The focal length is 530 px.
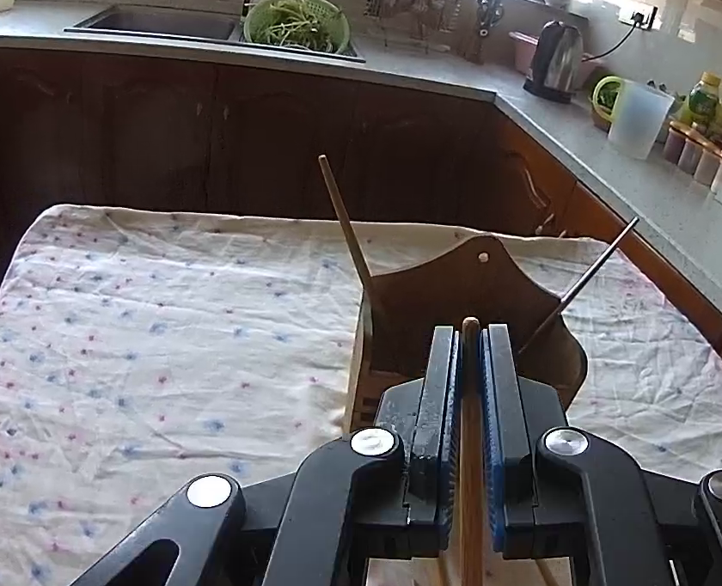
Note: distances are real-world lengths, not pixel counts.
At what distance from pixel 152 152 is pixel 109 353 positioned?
3.170 feet

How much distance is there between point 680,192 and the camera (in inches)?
35.98

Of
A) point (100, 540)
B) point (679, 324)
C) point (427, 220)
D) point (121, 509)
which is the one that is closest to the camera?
point (100, 540)

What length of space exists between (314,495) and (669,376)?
1.890 feet

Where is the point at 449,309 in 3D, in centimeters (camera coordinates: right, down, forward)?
(5.9, 1.2, 35.9)

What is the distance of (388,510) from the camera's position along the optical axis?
7.4cm

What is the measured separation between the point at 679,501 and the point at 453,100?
1345mm

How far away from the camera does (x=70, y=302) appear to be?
1.537ft

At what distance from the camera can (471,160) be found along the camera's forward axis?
140.1 centimetres

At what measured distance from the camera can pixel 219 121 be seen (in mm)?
1237

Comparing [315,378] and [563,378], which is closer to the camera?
[563,378]

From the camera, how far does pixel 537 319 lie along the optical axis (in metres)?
0.367

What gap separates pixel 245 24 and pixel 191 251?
104.6 cm

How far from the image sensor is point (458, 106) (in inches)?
51.17

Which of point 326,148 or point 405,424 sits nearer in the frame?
point 405,424

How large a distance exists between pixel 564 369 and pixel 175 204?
1232mm

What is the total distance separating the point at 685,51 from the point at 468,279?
1.417 meters

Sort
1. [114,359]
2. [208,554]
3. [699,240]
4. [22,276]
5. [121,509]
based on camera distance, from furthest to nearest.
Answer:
[699,240]
[22,276]
[114,359]
[121,509]
[208,554]

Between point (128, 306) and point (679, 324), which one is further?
point (679, 324)

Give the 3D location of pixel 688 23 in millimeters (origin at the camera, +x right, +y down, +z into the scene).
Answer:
(957, -787, 1206)

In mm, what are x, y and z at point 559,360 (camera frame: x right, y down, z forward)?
(135, 50, 350)

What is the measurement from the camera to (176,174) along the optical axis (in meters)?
1.305

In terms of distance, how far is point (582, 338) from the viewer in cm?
56.7
